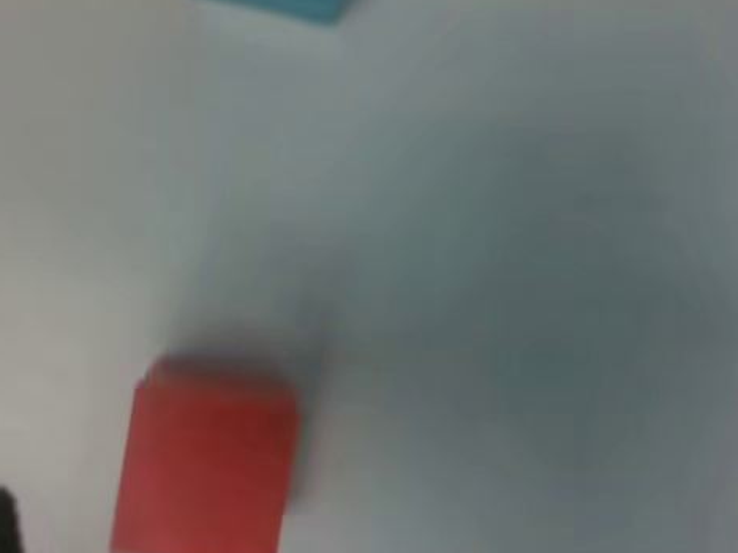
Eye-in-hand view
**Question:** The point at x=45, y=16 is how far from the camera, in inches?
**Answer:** 10.5 in.

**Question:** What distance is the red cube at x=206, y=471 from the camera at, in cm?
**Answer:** 23.1 cm.

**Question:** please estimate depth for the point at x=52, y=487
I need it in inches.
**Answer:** 10.5 in.

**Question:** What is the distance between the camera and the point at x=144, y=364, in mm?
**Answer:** 270 mm.

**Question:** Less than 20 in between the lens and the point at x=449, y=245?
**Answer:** Yes.

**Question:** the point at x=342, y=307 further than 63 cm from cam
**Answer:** No.

